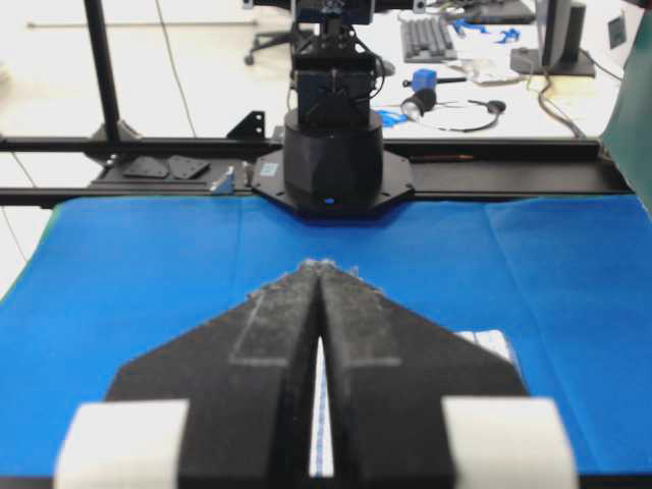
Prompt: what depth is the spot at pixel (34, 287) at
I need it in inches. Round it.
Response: Maybe 26 inches.

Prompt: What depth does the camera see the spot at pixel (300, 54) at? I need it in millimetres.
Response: Somewhere near 702 millimetres.

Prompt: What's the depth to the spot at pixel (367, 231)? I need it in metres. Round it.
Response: I'd say 0.76 metres.

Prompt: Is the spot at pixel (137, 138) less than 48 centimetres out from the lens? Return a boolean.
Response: false

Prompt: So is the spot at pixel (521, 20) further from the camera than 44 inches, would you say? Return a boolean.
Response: true

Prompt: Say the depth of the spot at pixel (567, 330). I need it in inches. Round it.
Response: The spot at pixel (567, 330) sits about 24 inches away.

